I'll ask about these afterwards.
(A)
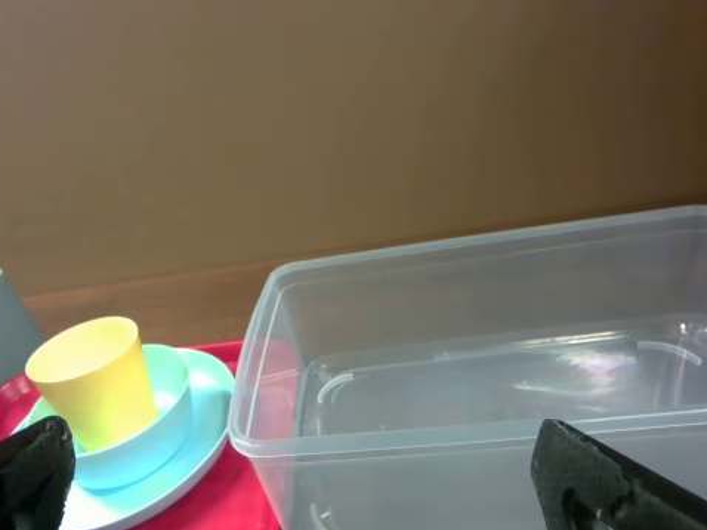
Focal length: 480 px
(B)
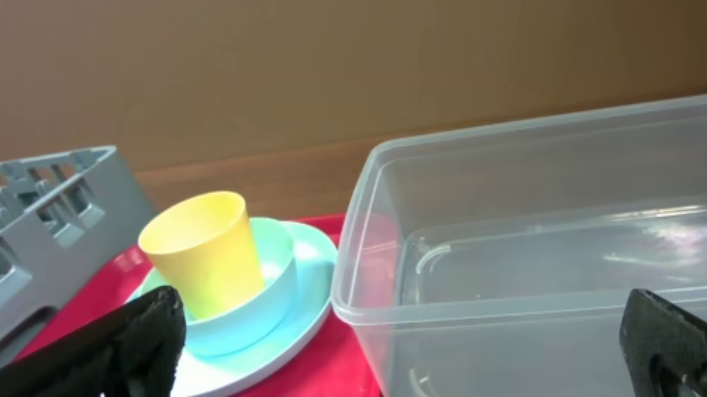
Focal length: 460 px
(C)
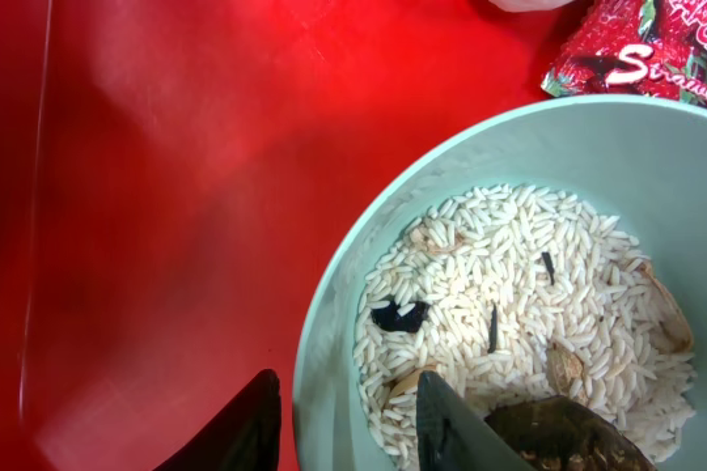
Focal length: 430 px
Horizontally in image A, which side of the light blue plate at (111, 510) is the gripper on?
right

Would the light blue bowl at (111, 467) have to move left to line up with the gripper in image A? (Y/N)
N

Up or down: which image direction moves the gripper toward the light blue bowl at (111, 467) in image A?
down

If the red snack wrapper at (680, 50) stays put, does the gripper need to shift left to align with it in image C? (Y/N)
N

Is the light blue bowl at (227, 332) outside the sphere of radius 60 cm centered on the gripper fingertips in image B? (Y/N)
N

